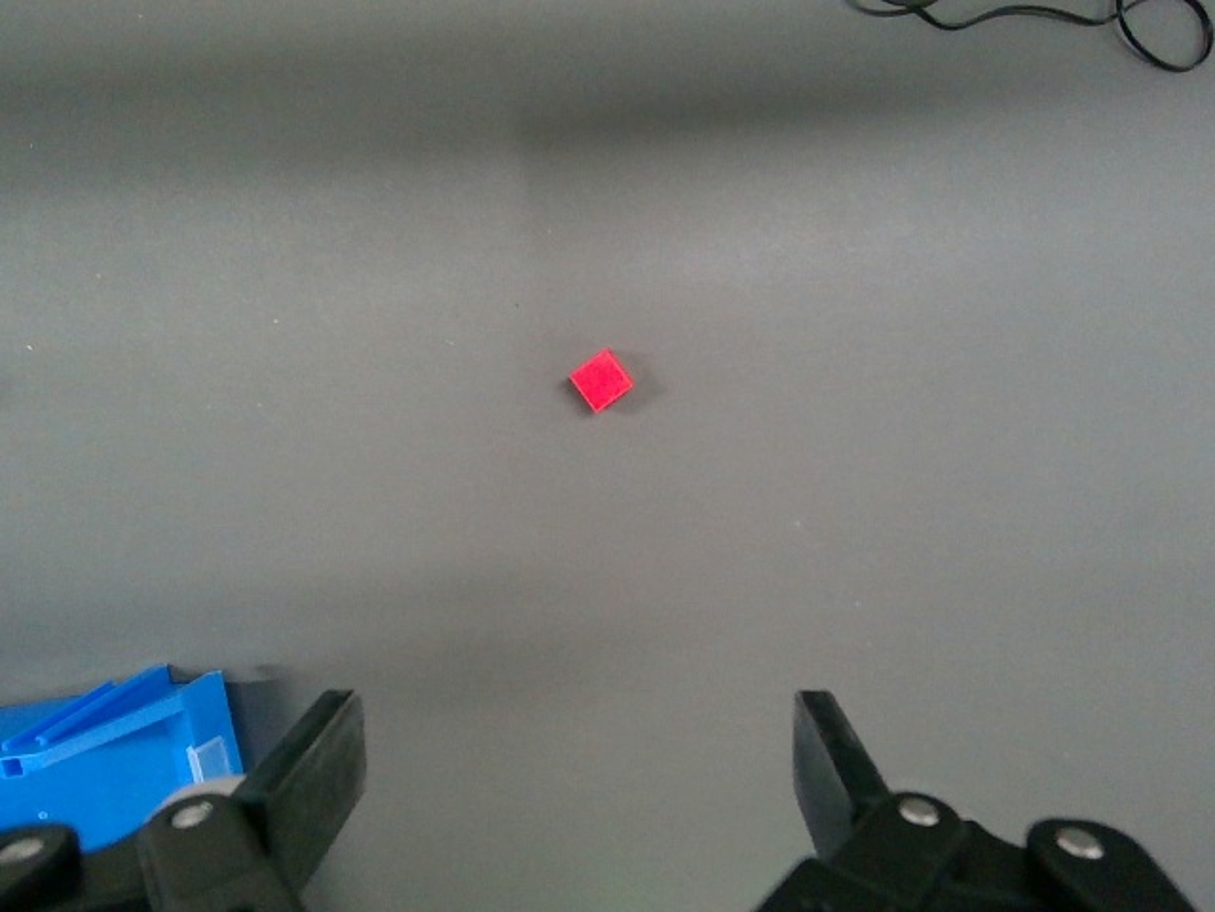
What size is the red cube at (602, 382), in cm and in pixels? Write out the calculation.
Actual size ≈ 4.0 cm
Edges: (587, 361), (616, 400)
Size in the image = √((616 − 587)² + (400 − 361)²) = 49 px
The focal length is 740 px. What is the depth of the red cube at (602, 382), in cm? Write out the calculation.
Distance from the camera = focal length × actual size / size in the image = 740 × 4.0 / 49 = 60.4 cm
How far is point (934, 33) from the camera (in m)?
0.56
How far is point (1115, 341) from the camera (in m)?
0.58
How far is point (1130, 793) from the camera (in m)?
0.64
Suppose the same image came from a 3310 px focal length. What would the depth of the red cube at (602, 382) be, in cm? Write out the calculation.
Distance from the camera = focal length × actual size / size in the image = 3310 × 4.0 / 49 = 270.2 cm
